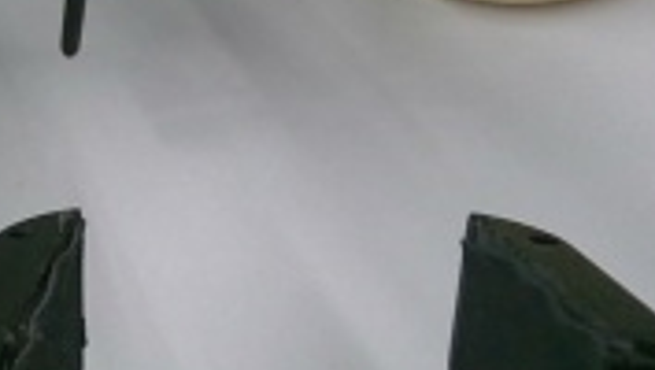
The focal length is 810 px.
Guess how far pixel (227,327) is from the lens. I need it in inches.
about 8.5in
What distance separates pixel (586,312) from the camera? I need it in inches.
about 3.2in
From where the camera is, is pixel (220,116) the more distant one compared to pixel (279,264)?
yes
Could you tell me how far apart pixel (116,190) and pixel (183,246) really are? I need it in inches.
about 1.4in
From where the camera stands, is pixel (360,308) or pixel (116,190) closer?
pixel (360,308)
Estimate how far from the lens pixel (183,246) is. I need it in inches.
about 9.3in
